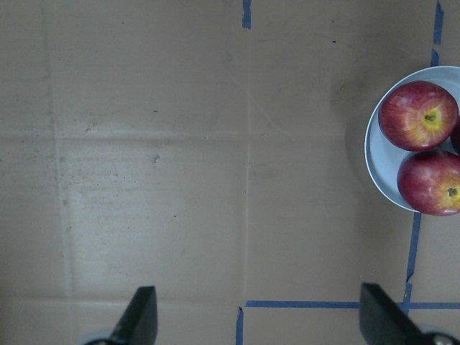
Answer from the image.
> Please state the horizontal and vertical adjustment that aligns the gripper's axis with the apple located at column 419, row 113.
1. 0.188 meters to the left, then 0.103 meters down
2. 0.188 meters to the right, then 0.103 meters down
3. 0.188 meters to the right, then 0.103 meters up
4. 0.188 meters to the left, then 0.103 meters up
3.
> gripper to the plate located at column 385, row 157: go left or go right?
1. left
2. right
2.
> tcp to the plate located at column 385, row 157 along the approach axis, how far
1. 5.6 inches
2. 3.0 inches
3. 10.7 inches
3.
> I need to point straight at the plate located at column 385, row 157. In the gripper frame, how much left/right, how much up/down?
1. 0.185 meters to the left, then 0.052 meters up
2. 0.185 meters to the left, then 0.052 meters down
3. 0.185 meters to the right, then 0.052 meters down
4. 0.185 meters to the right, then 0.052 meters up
4.
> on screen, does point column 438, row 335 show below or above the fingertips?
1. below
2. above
1.
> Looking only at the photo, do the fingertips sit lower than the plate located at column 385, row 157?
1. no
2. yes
2.
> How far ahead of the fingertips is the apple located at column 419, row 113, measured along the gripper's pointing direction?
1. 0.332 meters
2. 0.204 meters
2.
